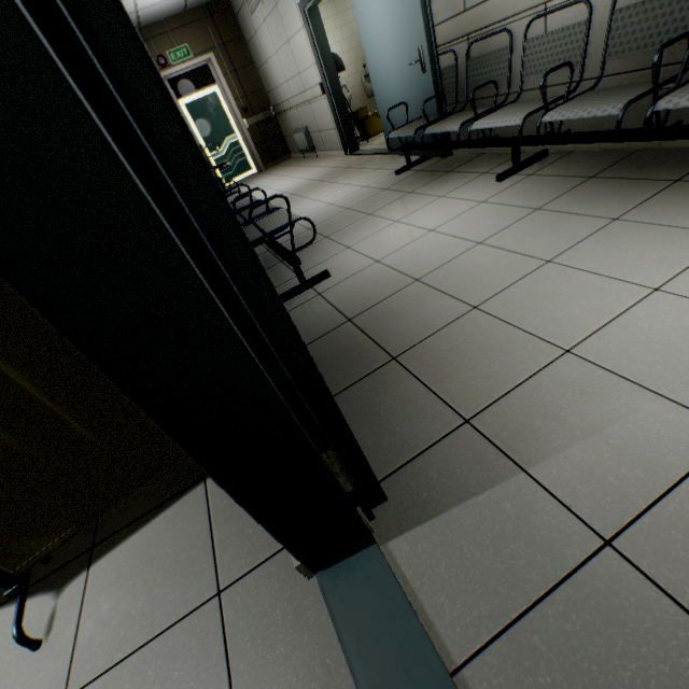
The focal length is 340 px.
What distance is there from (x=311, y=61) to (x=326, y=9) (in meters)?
4.02

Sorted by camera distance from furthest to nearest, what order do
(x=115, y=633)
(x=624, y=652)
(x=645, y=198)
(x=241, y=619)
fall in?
(x=645, y=198) → (x=115, y=633) → (x=241, y=619) → (x=624, y=652)

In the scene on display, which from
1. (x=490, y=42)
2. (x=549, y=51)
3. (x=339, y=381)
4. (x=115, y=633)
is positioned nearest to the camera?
(x=115, y=633)

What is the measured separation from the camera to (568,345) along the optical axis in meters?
1.37

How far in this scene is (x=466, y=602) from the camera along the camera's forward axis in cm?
87

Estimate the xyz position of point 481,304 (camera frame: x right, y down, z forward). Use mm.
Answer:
(697, -205, 1749)

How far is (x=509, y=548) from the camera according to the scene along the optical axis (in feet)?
3.02

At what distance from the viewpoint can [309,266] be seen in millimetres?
2930

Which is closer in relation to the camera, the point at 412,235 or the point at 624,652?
the point at 624,652

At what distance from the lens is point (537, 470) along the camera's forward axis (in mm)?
1046

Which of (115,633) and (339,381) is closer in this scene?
(115,633)

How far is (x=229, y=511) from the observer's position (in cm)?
131

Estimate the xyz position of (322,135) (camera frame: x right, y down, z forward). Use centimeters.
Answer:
(-45, -423, 696)

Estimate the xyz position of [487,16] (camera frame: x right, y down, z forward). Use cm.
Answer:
(120, -276, 290)

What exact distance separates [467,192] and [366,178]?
2034 millimetres

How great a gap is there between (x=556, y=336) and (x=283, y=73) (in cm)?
814

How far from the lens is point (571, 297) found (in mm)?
1565

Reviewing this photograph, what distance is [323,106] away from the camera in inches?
247

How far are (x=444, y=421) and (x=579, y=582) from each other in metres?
0.58

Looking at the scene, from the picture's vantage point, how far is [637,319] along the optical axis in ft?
4.42

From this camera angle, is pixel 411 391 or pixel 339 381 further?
pixel 339 381

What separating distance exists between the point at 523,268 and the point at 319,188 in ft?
13.2

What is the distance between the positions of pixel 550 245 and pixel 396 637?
1.97 meters
